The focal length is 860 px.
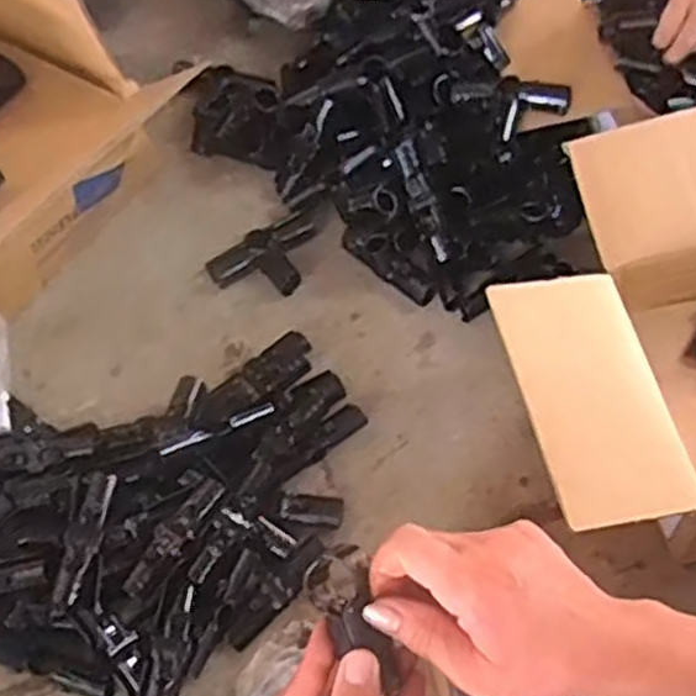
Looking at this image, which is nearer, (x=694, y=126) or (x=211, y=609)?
(x=211, y=609)

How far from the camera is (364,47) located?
1.080m

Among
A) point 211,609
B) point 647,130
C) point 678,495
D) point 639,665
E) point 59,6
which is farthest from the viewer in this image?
point 59,6

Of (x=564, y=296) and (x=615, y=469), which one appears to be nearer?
(x=615, y=469)

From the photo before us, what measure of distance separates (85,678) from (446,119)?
2.291 ft

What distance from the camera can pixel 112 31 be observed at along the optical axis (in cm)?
135.0

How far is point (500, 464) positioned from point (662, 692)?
0.503 meters

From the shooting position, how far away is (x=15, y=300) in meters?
1.044

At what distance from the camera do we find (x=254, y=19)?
4.250 feet

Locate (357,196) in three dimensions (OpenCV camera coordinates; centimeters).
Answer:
(1.4, -16.5, 102.8)

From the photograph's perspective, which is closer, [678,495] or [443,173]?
[678,495]

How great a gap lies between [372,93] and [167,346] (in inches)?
14.72

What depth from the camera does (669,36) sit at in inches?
37.02

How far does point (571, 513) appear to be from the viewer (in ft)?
2.305

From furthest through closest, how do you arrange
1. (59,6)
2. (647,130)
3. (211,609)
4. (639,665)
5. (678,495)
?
1. (59,6)
2. (647,130)
3. (211,609)
4. (678,495)
5. (639,665)

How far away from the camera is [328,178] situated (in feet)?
3.527

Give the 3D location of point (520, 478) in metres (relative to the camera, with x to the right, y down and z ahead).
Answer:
(0.182, 0.139, 0.889)

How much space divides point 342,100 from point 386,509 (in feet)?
1.578

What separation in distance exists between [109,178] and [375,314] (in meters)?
0.350

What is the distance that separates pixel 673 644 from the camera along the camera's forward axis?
41.2 centimetres

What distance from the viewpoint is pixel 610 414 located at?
2.496ft

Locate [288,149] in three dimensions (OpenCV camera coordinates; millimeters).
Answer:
(-68, -230, 1102)

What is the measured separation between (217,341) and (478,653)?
0.651 metres
